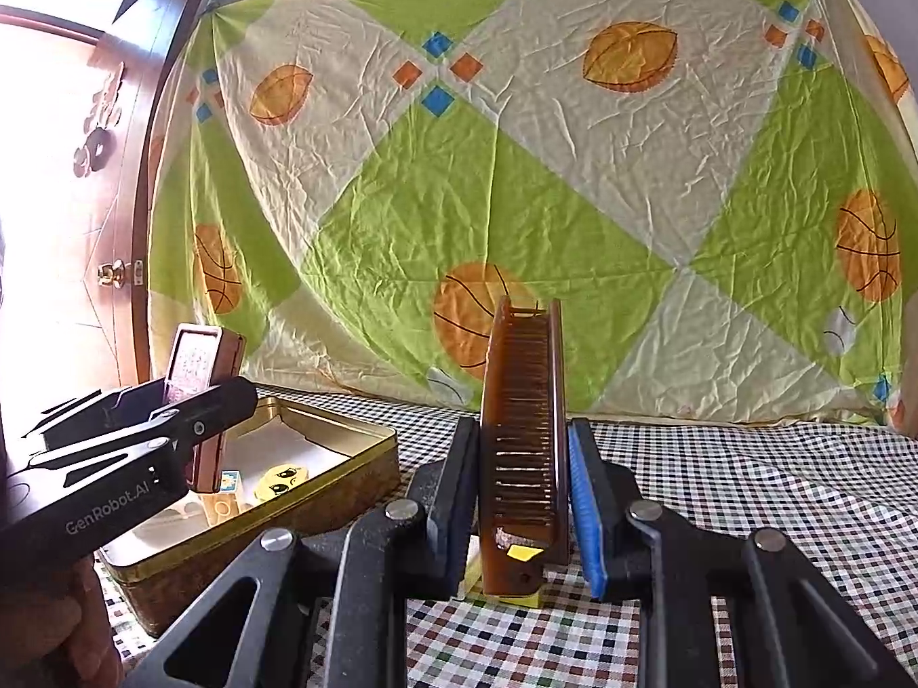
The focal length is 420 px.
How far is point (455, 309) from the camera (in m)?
0.53
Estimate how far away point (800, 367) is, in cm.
46.3
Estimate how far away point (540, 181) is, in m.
0.50
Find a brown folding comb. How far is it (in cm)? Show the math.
Location: (523, 419)
Endpoints: (481, 446), (566, 445)
Size in the image = √((566 - 481)² + (446 - 445)²) = 85 px
Real size ≈ 2.3 cm
Distance from the camera = focal length × real size / size in the image = 420 × 2.3 / 85 = 11.4 cm
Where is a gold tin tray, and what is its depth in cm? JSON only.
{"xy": [324, 512], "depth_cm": 25.9}
